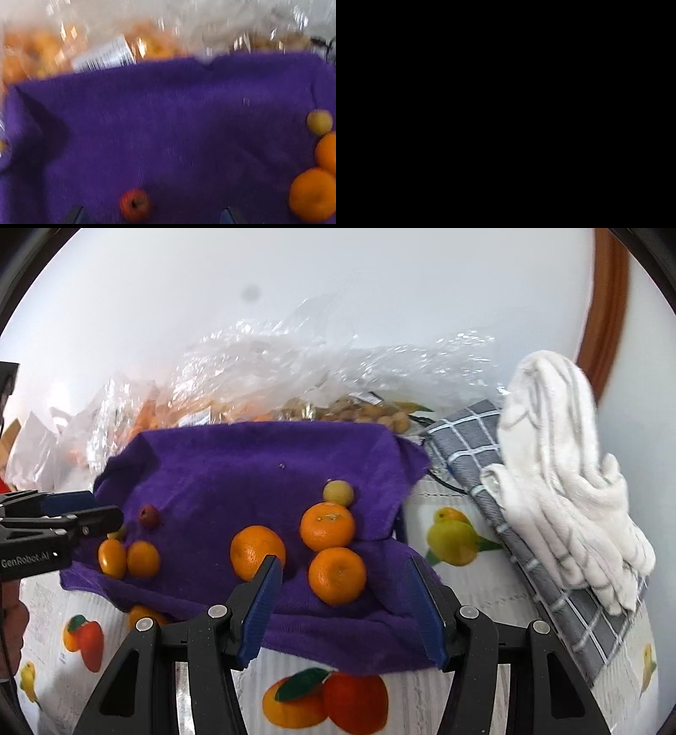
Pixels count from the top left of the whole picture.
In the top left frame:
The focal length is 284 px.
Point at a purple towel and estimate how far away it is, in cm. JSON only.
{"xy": [197, 115], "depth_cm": 25.7}
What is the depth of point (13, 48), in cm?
24.4
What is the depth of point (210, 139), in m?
0.242
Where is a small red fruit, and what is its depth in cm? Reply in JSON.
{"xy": [134, 205], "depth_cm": 18.8}
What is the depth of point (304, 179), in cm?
19.3
